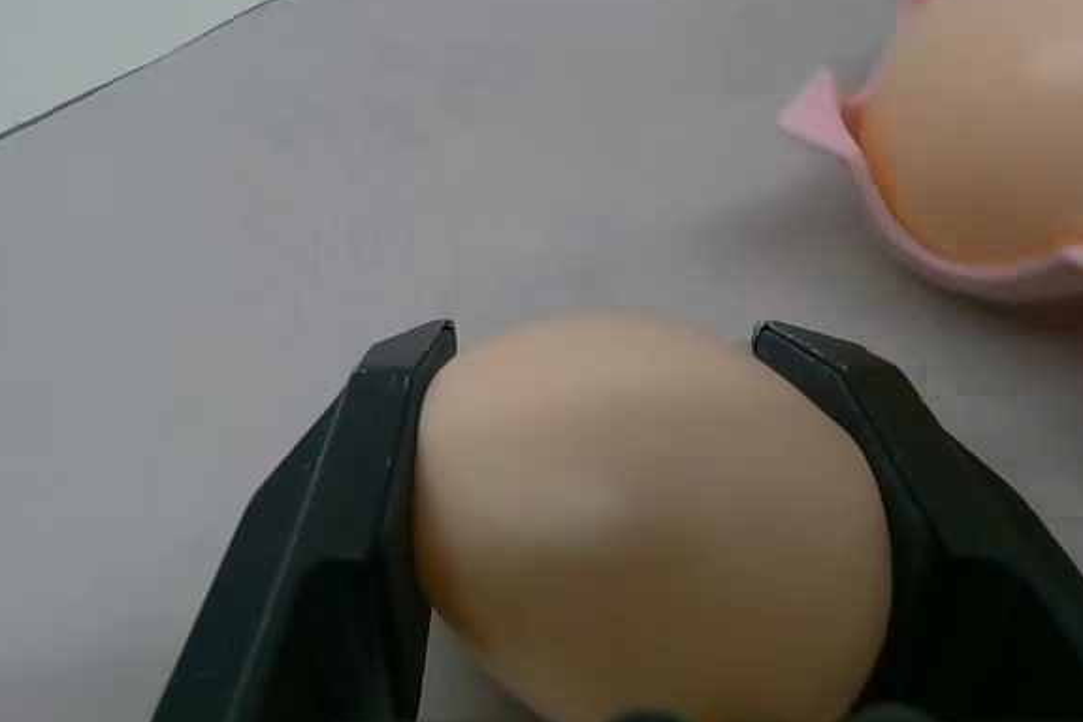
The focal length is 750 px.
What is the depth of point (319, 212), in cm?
13.2
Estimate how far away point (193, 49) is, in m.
0.164
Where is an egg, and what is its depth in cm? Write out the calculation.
Location: (650, 530)
Endpoints: (415, 527), (884, 520)
Apparent span = √((884 − 415)² + (527 − 520)²) = 469 px
Actual span ≈ 4.2 cm
Depth = focal length × actual span / apparent span = 750 × 4.2 / 469 = 6.7 cm
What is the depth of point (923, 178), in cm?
8.4
